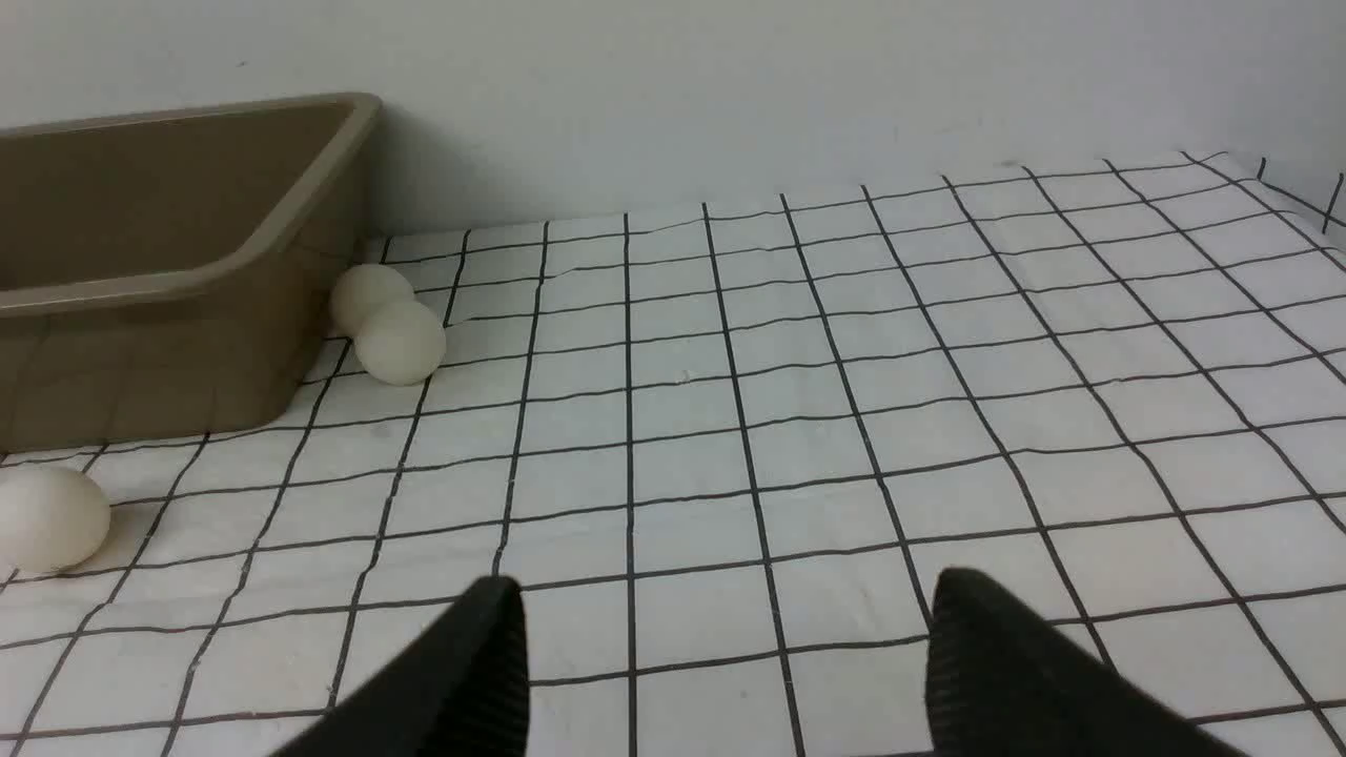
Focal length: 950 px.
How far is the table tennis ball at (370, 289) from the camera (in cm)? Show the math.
Real size ≈ 3.9 cm
Edges: (331, 315), (397, 273)
Size in the image = sqrt((397 - 331)^2 + (315 - 273)^2) = 78 px
Distance from the camera = focal length * real size / size in the image = 950 * 3.9 / 78 = 47.5 cm
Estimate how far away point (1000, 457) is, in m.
0.36
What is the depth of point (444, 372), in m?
0.46
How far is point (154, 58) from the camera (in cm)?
52.7
